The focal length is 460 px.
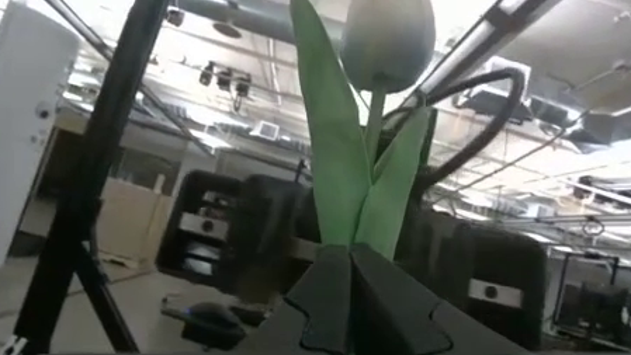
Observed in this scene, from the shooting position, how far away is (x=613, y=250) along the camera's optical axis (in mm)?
4635

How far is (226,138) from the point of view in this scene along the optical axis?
5.054m

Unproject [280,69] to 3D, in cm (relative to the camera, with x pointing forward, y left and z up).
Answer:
(473.8, 36.8, 112.4)

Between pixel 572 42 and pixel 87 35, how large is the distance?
4.021 m

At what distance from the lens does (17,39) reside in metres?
3.570

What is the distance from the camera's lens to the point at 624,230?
4.669m

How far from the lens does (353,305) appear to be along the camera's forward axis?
0.289ft

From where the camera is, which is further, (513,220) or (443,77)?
(513,220)

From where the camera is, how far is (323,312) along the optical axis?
70 mm

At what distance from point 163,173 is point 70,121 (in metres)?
1.169

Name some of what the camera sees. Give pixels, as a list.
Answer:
- white tulip (387, 18)

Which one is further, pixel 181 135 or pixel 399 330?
pixel 181 135

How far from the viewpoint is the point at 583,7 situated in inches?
118.20

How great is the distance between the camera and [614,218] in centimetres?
465.7

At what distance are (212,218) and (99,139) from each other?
1.365 feet

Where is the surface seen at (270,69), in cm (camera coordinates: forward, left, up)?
(481.7, 47.8, 114.4)

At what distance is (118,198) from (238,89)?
71.89 inches

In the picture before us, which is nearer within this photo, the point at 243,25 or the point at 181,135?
the point at 243,25
